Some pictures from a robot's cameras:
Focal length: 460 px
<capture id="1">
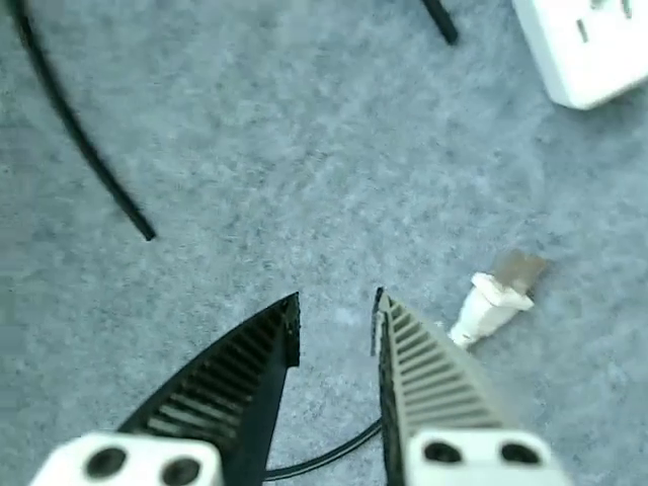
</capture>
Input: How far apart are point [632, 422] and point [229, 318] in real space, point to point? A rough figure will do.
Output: 18 cm
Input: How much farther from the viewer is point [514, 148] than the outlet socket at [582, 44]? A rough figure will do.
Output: 3 cm
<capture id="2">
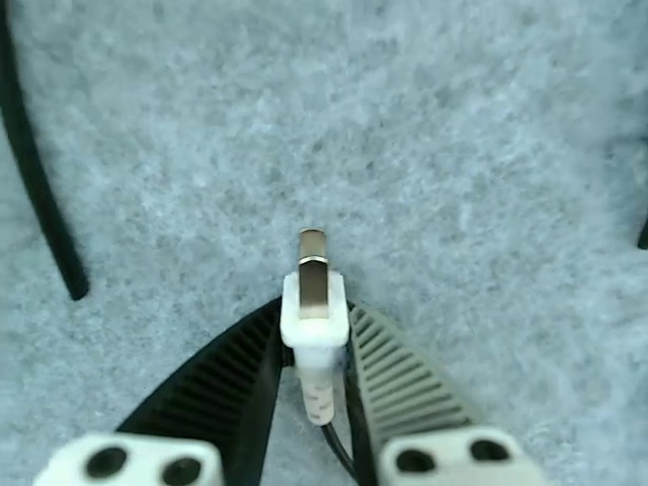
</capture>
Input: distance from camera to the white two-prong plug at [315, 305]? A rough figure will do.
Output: 11 cm
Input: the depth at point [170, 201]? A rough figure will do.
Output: 14 cm
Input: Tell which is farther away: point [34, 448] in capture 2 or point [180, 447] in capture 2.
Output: point [34, 448] in capture 2
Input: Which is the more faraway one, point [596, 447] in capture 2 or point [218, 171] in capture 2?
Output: point [596, 447] in capture 2
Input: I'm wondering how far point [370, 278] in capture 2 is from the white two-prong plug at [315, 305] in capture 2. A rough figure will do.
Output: 4 cm
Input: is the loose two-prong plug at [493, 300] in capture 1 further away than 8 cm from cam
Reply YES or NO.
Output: YES
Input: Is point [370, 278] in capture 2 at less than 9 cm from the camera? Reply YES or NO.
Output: NO
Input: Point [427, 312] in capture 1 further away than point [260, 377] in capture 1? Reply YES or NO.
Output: YES
